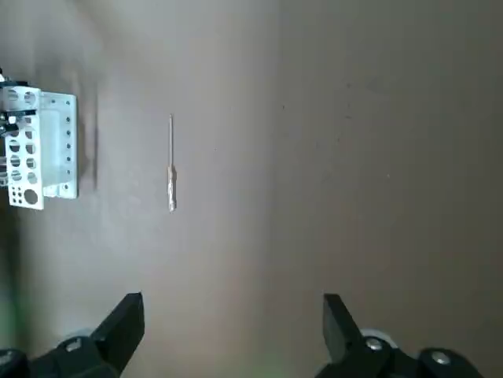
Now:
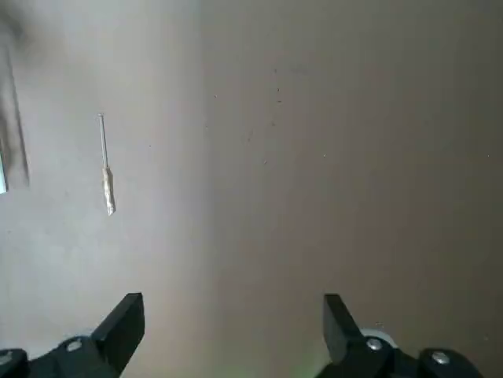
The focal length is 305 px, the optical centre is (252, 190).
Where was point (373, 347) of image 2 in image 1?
on the gripper
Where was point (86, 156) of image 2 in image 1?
[154, 153]
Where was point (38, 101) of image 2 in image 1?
[115, 98]
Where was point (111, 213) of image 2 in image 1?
[172, 209]
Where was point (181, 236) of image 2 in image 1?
[236, 239]
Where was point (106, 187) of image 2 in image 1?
[170, 184]
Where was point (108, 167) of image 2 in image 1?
[173, 165]
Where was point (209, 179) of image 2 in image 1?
[269, 188]
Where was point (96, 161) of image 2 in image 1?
[163, 159]
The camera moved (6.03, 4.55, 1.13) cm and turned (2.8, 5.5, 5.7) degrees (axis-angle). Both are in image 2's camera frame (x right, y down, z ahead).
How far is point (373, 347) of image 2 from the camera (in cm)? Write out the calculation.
In image 1: it moves with the camera, so can't triangulate
Estimated depth ≈ 9.4 cm
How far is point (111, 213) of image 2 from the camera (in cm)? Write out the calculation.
In image 1: (172, 209)
Lens distortion: small
Without the rotation = (172, 209) rotated by (-2.8, -5.5, -5.7) degrees = (143, 234)
Shift in x = 143 - 111 = 32 px
Pixels from centre = 143 - 252 = -109 px
Depth = (focal length × move right - pixels from centre × move ahead) / shift = (305 × 6.03 - (-109) × 1.13) / 32 = (1839.15 - (-123.17)) / 32 = 1962.32 / 32 = 61.3 cm
